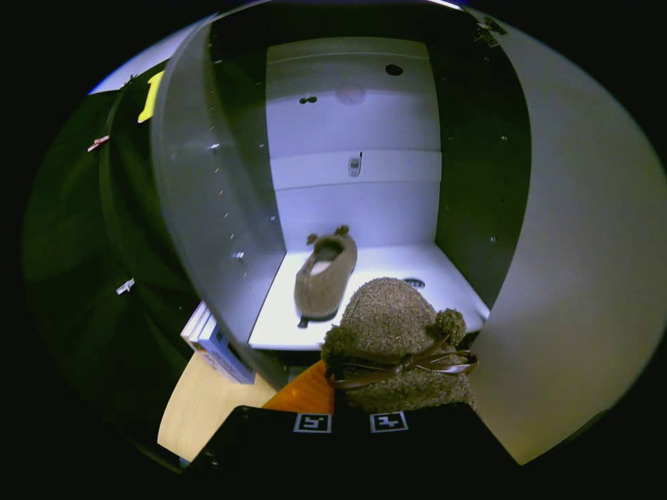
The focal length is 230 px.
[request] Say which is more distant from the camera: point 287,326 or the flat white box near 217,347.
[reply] the flat white box near 217,347
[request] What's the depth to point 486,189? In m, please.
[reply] 0.253 m
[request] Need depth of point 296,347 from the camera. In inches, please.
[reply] 10.3 in
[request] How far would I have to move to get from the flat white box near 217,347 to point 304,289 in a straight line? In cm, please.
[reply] 26.8 cm
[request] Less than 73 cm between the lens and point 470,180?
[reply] yes
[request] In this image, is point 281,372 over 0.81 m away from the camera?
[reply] no
